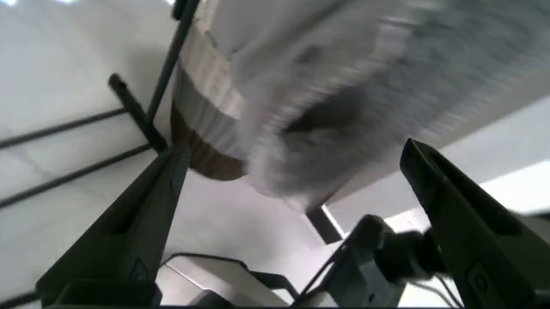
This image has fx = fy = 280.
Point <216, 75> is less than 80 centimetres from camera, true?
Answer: yes
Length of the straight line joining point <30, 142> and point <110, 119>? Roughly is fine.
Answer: Straight-line distance, point <30, 142> to point <110, 119>: 20 centimetres.
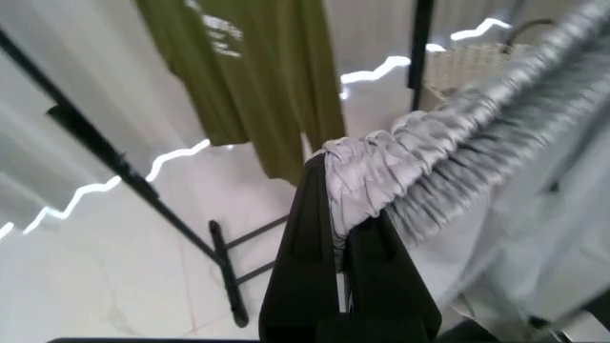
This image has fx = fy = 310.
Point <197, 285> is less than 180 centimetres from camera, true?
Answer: yes
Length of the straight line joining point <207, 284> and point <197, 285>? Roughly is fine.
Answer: Straight-line distance, point <207, 284> to point <197, 285>: 4 centimetres.
